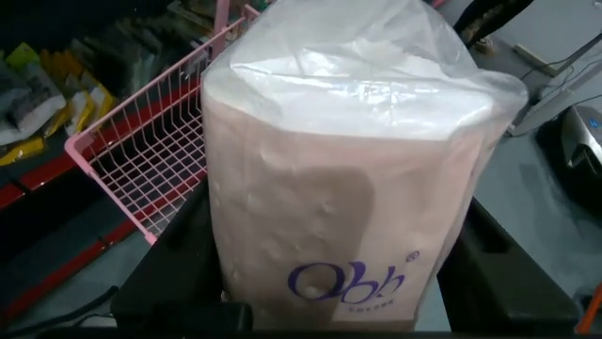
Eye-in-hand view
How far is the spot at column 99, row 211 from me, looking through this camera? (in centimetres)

106.0 cm

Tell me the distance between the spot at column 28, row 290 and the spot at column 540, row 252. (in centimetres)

189.7 cm

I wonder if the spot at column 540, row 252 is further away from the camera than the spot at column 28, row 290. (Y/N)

Y

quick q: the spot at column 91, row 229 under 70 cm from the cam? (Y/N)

N

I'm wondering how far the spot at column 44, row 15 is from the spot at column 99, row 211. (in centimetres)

60.1 cm

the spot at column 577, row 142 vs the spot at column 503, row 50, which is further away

the spot at column 503, row 50

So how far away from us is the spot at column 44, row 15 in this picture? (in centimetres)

78.2 cm

